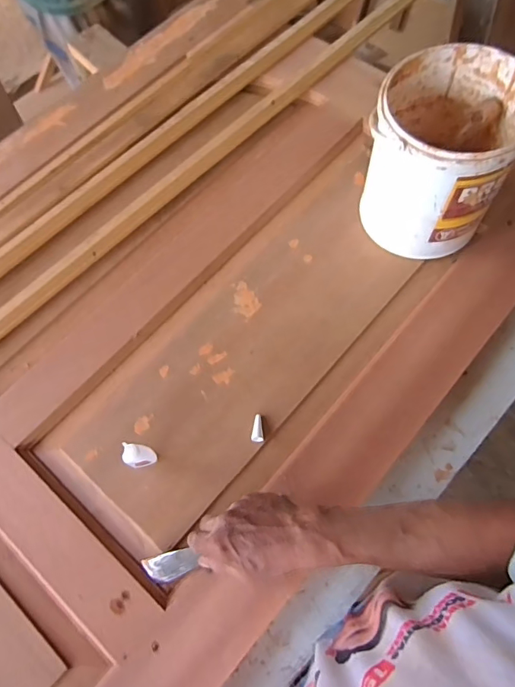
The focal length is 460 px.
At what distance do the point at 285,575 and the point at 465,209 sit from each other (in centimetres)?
48.3

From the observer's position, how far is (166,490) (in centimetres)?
56.2

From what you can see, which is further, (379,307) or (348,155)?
(348,155)

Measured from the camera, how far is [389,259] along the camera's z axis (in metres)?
0.69

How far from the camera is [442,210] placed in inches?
23.34

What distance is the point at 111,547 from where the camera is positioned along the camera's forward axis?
53.1cm

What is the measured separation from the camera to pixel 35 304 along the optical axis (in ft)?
2.19

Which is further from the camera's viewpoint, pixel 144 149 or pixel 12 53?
pixel 12 53

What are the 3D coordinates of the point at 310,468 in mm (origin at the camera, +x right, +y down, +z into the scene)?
(65, 156, 563)

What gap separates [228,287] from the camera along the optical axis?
2.238ft

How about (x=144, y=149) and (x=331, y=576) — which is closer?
(x=331, y=576)

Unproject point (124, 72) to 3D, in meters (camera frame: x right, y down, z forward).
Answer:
(-0.241, -0.490, 0.867)

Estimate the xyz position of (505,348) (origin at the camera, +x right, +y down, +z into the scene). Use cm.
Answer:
(34.9, 0.8, 65.6)

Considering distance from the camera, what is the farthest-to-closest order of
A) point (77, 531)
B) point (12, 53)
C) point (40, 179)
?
point (12, 53) → point (40, 179) → point (77, 531)

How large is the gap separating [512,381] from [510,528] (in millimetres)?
288

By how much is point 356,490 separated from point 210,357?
10.12 inches

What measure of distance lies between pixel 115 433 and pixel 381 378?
354 mm

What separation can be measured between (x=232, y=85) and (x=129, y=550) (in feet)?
2.52

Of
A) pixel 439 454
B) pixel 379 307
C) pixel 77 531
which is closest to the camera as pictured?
pixel 77 531

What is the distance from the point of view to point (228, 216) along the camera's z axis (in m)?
0.73

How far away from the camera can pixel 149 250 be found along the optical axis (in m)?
0.71

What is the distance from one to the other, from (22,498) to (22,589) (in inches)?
4.11

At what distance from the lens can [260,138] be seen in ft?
2.65
